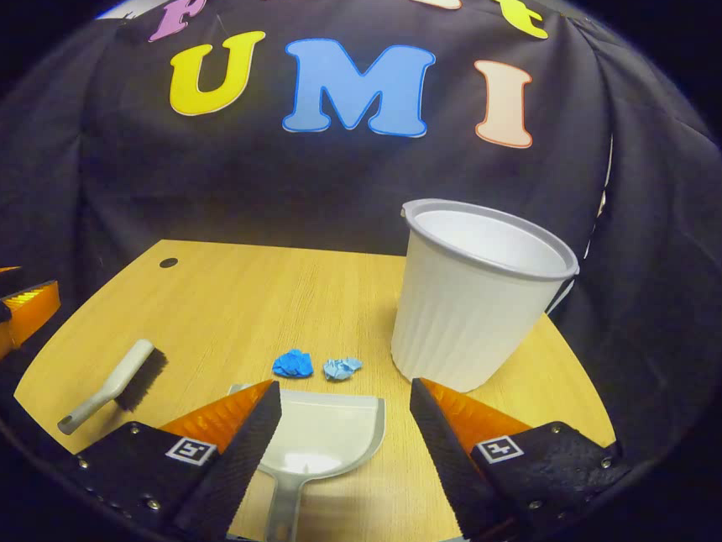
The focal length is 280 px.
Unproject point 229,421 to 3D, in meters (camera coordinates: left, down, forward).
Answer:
(0.056, 0.075, 0.089)

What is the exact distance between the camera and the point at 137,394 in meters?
0.258

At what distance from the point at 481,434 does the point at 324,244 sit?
0.663 metres

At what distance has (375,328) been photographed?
18.12 inches

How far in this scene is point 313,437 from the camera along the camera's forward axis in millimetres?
262

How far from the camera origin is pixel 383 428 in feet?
0.893

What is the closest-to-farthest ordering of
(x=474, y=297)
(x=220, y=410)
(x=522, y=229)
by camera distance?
1. (x=220, y=410)
2. (x=474, y=297)
3. (x=522, y=229)

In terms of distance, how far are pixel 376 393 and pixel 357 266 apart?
372 mm

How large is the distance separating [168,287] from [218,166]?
0.355 m

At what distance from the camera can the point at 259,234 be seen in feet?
2.230

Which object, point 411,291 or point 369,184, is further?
point 369,184

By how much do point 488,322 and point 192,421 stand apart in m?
0.256

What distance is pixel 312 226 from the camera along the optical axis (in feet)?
2.217

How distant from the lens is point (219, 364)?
1.155ft

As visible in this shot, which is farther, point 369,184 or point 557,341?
point 369,184

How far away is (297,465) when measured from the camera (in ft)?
0.729

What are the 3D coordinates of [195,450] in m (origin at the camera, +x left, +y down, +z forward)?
(0.054, 0.069, 0.057)

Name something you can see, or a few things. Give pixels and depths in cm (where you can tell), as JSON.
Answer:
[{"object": "broom", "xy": [114, 376]}, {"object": "white ribbed bin", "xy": [475, 294], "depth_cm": 23.2}, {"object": "pale dustpan", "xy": [320, 441], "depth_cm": 25.8}]
